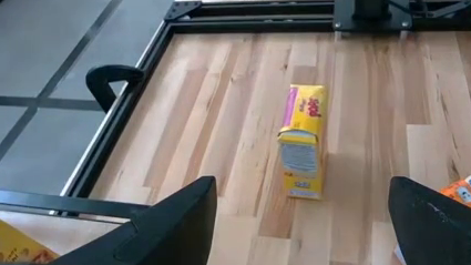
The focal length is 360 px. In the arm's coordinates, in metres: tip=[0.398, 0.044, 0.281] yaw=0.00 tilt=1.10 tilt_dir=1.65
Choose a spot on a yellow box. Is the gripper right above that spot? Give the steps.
Yellow box: at (300, 135)
Where the gripper would land: below the picture
Error right in the picture ~ -0.012 m
Error up in the picture ~ 0.166 m
Picture right, in the arm's axes = (cos(yaw), sin(yaw)) = (cos(0.00), sin(0.00)) = (1.000, 0.000)
Picture up, in the arm's axes = (-sin(yaw), cos(yaw)) = (0.000, 1.000)
Move = error right * picture right + error up * picture up = -0.012 * (1.000, 0.000) + 0.166 * (0.000, 1.000) = (-0.012, 0.166) m
Goal = tip + move = (0.398, 0.044) + (-0.012, 0.166) = (0.386, 0.210) m
Distance to move = sqrt((-0.012)**2 + 0.166**2) = 0.166 m
Lined up (within 0.02 m)? 0.166 >= 0.02, so no
